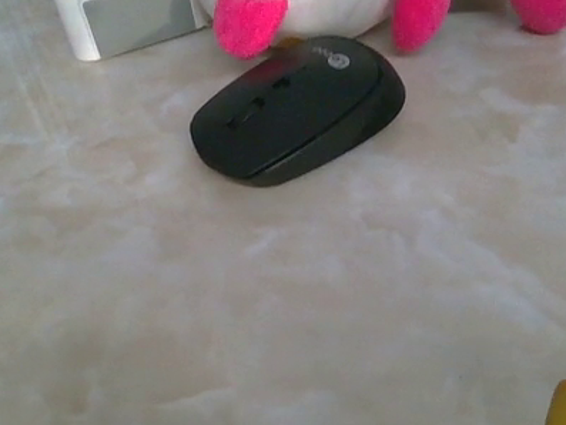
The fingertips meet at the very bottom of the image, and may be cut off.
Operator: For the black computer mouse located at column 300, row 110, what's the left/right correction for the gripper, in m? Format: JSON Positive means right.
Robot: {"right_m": 0.013}
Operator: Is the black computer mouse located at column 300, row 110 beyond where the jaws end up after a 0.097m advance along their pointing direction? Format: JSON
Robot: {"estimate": true}
